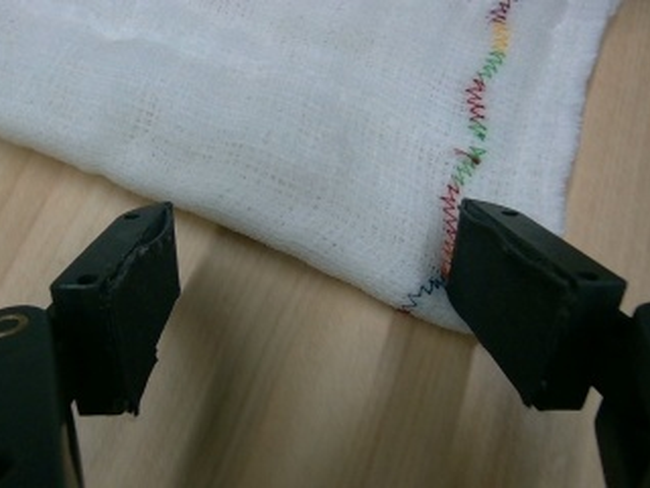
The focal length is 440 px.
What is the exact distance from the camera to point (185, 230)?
110 millimetres

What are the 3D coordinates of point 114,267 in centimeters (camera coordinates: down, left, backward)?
(0.4, 3.3, -6.7)

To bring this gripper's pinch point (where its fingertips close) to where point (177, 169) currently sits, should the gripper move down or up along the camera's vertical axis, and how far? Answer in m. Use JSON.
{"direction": "up", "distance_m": 0.021}

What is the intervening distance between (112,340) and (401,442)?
66 mm

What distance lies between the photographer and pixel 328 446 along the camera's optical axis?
0.096 meters

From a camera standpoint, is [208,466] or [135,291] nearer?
[135,291]

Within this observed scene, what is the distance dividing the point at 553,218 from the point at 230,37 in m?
0.098

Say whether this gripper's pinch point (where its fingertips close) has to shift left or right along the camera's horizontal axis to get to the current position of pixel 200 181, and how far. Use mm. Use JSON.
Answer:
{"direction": "left", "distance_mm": 31}

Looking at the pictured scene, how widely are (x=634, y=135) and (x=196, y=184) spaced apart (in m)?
0.120

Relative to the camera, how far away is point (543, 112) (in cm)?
12.7

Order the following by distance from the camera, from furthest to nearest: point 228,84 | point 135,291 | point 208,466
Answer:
point 228,84 > point 208,466 > point 135,291

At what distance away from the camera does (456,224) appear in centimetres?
10.0

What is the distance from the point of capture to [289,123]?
112 mm

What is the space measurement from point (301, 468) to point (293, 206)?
59 millimetres

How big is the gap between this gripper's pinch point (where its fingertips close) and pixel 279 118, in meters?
0.036

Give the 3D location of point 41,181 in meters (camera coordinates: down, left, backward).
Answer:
(-0.017, 0.076, -0.112)

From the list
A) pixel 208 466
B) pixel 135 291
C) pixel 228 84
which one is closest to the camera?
pixel 135 291

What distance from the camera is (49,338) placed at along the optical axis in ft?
0.197

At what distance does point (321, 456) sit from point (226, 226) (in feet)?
0.190

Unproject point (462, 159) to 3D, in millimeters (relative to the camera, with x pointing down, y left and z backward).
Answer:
(-20, -32, -107)

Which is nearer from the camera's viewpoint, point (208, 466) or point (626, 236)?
point (208, 466)

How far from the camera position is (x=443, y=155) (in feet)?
0.362

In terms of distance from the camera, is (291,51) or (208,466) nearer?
(208,466)

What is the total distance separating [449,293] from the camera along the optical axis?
0.332ft

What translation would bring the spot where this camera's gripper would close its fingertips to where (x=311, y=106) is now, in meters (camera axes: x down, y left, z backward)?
(-0.038, 0.004, -0.003)

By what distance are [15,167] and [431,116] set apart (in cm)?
11.3

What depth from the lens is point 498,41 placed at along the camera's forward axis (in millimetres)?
131
